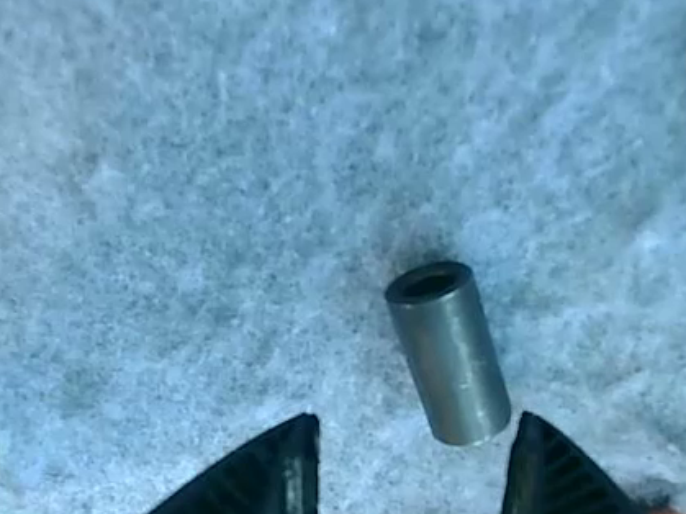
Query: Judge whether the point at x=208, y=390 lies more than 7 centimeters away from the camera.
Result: yes
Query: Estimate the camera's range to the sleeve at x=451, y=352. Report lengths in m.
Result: approximately 0.141 meters
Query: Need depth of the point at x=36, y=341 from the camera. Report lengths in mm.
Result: approximately 167 millimeters
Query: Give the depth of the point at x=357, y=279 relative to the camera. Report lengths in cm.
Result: approximately 15.2 centimeters
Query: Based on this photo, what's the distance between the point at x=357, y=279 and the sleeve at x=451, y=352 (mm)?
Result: approximately 25 millimeters
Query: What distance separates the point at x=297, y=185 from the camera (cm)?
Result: approximately 14.6 centimeters
